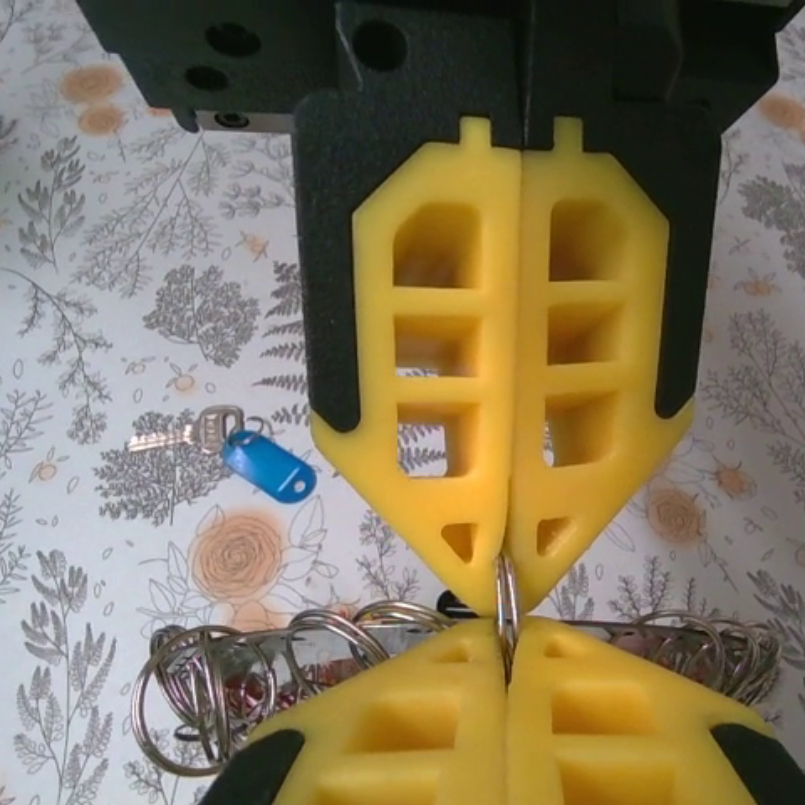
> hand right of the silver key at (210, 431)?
Yes.
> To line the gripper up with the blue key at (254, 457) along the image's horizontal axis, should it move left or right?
left
